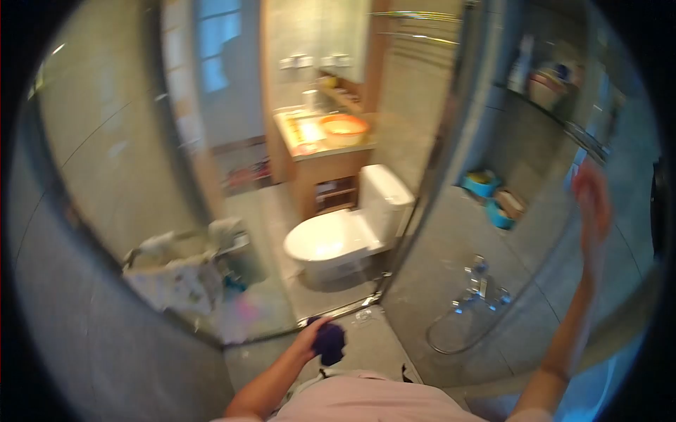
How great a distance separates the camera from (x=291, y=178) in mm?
2056

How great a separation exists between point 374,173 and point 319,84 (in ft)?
3.105

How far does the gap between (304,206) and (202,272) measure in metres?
1.438

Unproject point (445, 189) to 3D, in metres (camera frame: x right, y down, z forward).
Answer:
(0.378, -0.073, 0.699)

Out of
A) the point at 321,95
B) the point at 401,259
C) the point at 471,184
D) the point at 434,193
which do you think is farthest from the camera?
the point at 321,95

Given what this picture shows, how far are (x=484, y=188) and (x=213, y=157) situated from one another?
1.755 m

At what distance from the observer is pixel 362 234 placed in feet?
5.049

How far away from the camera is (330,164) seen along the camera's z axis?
1588 mm

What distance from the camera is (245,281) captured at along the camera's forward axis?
2.060 ft

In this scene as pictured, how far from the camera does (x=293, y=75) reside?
147.4cm

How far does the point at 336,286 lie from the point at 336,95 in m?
1.428

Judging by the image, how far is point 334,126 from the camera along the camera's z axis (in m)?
1.441

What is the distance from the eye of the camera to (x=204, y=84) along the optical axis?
3.866ft

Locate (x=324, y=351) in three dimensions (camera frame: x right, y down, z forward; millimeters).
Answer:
(-35, 337, 435)

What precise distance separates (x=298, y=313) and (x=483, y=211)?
49.39 inches

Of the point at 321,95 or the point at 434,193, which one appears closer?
the point at 434,193

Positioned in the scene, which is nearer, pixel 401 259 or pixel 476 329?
pixel 476 329

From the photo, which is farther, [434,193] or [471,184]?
[434,193]

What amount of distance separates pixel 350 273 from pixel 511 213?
1.193m

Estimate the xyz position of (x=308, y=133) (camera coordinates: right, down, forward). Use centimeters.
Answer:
(-20.7, -52.0, 138.8)

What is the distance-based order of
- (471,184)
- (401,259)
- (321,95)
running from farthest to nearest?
(321,95), (401,259), (471,184)

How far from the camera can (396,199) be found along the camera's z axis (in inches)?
44.20

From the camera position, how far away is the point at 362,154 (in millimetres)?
1487
